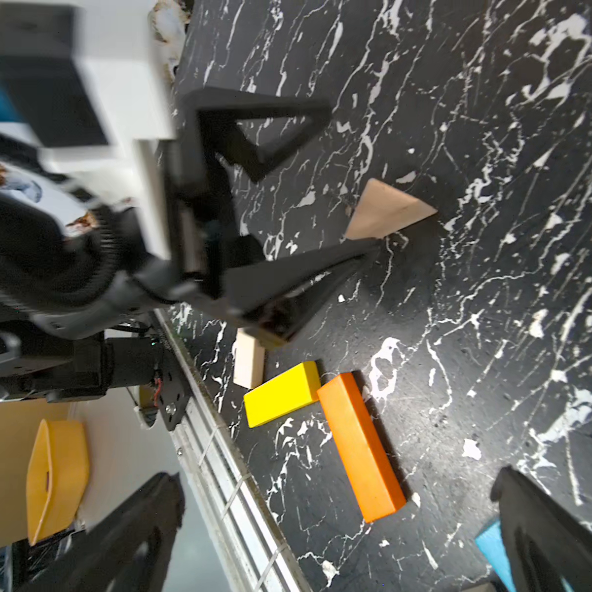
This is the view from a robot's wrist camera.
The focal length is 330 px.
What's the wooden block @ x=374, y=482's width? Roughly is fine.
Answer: 3 cm
